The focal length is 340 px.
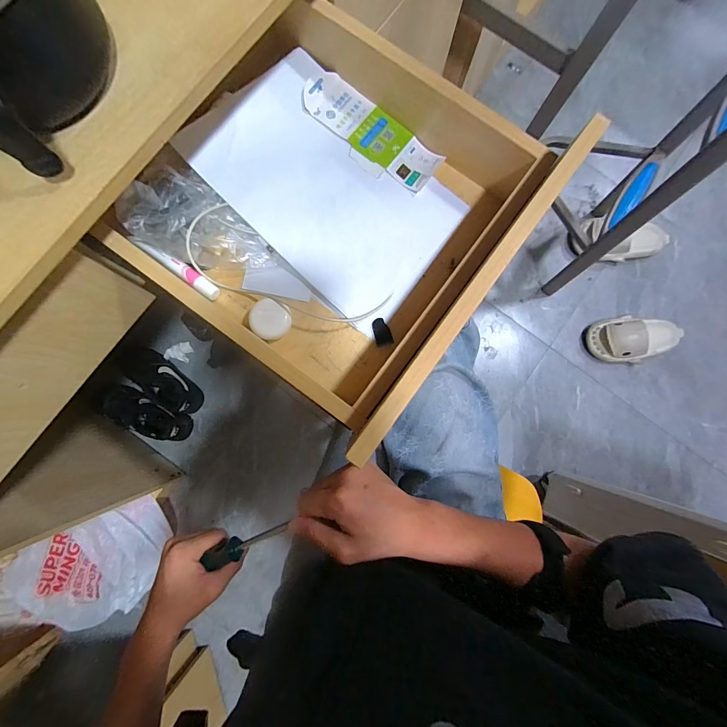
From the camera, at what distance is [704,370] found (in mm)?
1000

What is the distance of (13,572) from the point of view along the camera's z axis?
2.561 ft

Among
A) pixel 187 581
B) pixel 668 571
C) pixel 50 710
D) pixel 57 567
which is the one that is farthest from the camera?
pixel 50 710

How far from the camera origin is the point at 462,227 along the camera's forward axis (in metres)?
0.43

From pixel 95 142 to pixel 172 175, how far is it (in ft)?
0.31

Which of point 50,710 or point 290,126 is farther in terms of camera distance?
point 50,710

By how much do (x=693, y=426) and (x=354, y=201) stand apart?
1.19 meters

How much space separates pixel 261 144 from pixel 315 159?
0.217 feet

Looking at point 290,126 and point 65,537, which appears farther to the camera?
point 65,537

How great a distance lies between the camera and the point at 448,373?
1.425 ft

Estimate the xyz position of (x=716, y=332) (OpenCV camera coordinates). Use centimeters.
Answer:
(105.9, -9.4, 102.2)

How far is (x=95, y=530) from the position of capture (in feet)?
2.68

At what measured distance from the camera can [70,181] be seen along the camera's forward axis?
10.92 inches

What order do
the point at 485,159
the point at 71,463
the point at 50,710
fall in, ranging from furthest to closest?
the point at 50,710
the point at 71,463
the point at 485,159

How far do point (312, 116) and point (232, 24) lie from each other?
0.13m

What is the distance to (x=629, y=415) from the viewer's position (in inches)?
38.75

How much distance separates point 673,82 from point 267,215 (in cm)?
149.1

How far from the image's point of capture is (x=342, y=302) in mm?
412

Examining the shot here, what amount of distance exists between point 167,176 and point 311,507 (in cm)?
37.7

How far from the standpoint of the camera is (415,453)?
1.415 ft

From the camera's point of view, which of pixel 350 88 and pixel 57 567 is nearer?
pixel 350 88

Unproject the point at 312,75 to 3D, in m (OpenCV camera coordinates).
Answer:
(-0.062, -0.354, 0.419)

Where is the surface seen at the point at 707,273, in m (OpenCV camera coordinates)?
(1.061, -0.279, 1.049)
